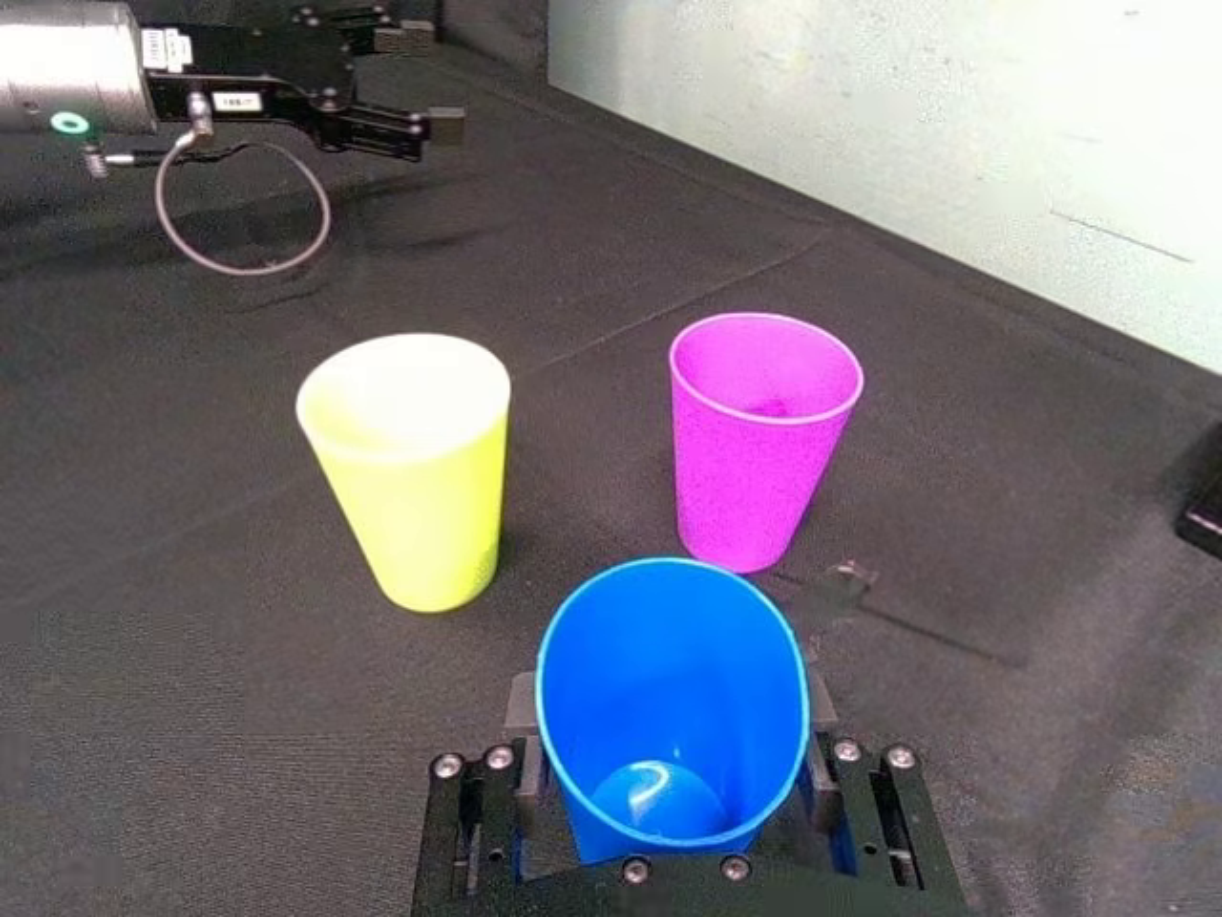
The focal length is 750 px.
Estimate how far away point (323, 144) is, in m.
0.389
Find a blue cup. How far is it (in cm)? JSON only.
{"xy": [669, 709], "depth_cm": 19.6}
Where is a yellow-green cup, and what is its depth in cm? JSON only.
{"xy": [405, 469], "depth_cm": 20.8}
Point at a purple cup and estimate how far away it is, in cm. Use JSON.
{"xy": [762, 440], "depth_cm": 23.4}
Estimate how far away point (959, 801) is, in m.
0.226
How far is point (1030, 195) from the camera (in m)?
0.687
